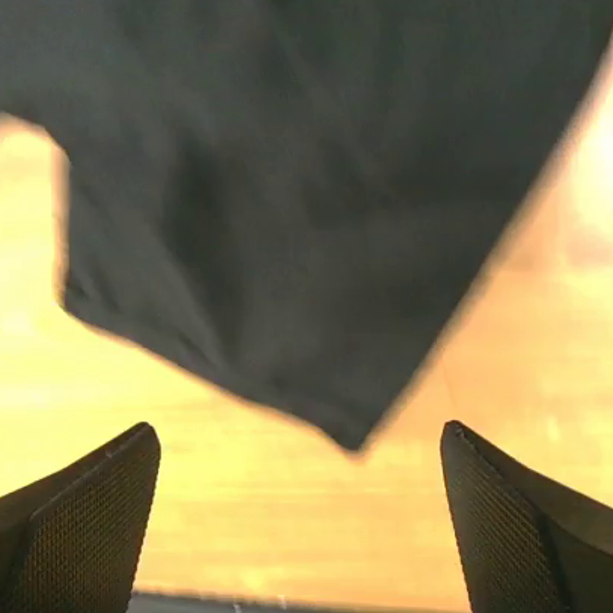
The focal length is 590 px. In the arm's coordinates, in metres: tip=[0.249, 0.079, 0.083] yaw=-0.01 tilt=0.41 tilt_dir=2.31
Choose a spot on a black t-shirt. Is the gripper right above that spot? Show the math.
Black t-shirt: at (301, 166)
Going straight down, the gripper lands at: (357, 309)
Gap right in the picture ≈ -0.019 m
Gap up in the picture ≈ 0.047 m
Picture right, in the arm's axes = (cos(yaw), sin(yaw)) = (cos(-0.01), sin(-0.01)) = (1.000, -0.010)
Picture up, in the arm's axes = (-sin(yaw), cos(yaw)) = (0.010, 1.000)
Move = gap right × picture right + gap up × picture up = -0.019 × (1.000, -0.010) + 0.047 × (0.010, 1.000) = (-0.019, 0.047) m
Target = tip + move = (0.249, 0.079) + (-0.019, 0.047) = (0.230, 0.126) m
Length of the move = √((-0.019)² + 0.047²) = 0.051 m
Lined up (within 0.02 m)? 0.051 ≥ 0.02, so no
